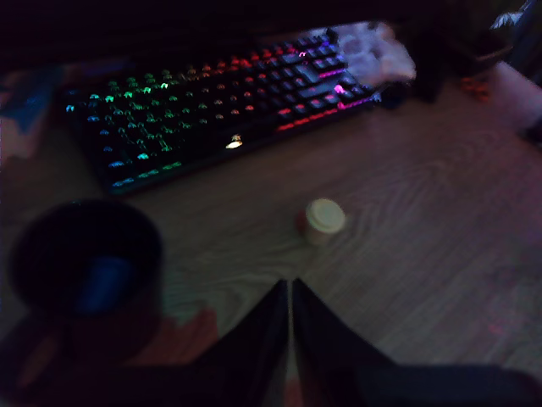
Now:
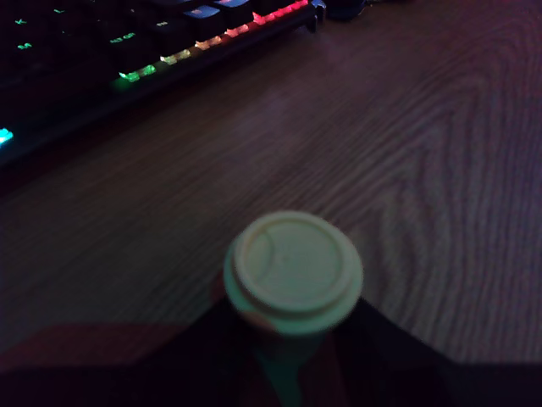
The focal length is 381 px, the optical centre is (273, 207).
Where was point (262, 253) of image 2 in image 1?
[318, 207]
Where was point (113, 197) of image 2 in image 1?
[265, 174]
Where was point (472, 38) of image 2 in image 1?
[454, 137]
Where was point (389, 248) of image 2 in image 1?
[360, 223]
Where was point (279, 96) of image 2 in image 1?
[339, 146]
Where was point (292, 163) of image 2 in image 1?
[335, 180]
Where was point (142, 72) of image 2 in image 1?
[287, 126]
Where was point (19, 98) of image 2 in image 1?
[247, 131]
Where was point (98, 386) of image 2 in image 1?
on the gripper
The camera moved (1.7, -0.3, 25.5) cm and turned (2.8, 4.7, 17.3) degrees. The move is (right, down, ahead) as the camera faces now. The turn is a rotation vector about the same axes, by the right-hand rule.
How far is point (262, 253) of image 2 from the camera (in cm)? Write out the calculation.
Same point in image 1: (318, 207)
Lens distortion: small
Corrected for the turn = (318, 207) rotated by (-2.8, -4.7, -17.3) degrees = (288, 217)
Parallax in y = 217 - 253 = -36 px
Pixels from centre = 217 - 207 = 10 px
Depth = (focal length * move down - pixels from centre * move ahead) / parallax = (381 * (-0.3) - 10 * 25.5) / (-36) = (-114.3 - 255) / (-36) = -369.3 / (-36) = 10.3 cm
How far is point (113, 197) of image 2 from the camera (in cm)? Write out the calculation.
Same point in image 1: (265, 174)
Lens distortion: small
Corrected for the turn = (265, 174) rotated by (-2.8, -4.7, -17.3) degrees = (227, 201)
Parallax in x = 227 - 113 = 114 px
Pixels from centre = 227 - 273 = -46 px
Depth = (focal length * move right - pixels from centre * move ahead) / parallax = (381 * 1.7 - (-46) * 25.5) / 114 = (647.7 - (-1173)) / 114 = 1820.7 / 114 = 16.0 cm
